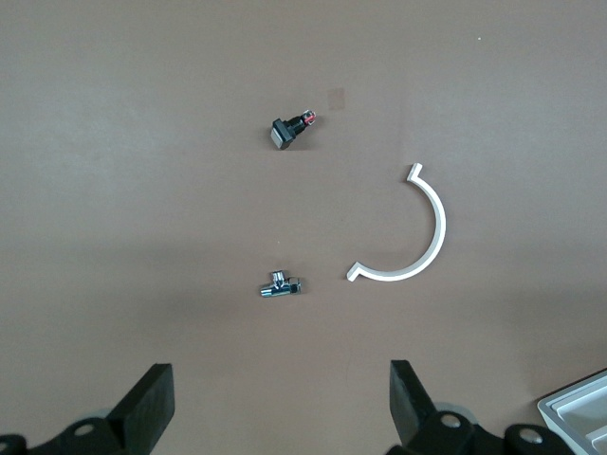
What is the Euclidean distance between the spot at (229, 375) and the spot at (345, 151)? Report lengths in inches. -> 15.5
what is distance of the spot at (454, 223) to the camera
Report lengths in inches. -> 21.3
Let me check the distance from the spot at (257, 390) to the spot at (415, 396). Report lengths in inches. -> 20.4
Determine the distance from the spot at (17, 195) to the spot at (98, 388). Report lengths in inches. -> 12.9
